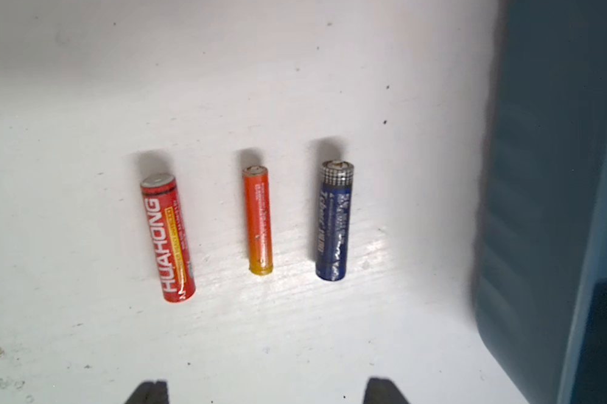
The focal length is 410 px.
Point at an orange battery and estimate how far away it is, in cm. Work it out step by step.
Position in the image: (254, 174)
Endpoints: (254, 165), (263, 274)
Apparent size = √((263 − 254)² + (274 − 165)²) = 109 px
Real size ≈ 4.4 cm
Distance from the camera = focal length × real size / apparent size = 410 × 4.4 / 109 = 16.6 cm
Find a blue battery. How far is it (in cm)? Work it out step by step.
Position in the image: (335, 195)
Endpoints: (328, 280), (338, 160)
Apparent size = √((338 − 328)² + (280 − 160)²) = 120 px
Real size ≈ 4.9 cm
Distance from the camera = focal length × real size / apparent size = 410 × 4.9 / 120 = 16.7 cm
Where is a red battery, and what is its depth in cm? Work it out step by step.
Position in the image: (161, 192)
Endpoints: (156, 174), (181, 301)
Apparent size = √((181 − 156)² + (301 − 174)²) = 129 px
Real size ≈ 4.9 cm
Distance from the camera = focal length × real size / apparent size = 410 × 4.9 / 129 = 15.6 cm
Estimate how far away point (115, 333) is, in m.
0.177
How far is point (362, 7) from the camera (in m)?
0.154
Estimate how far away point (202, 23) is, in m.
0.145
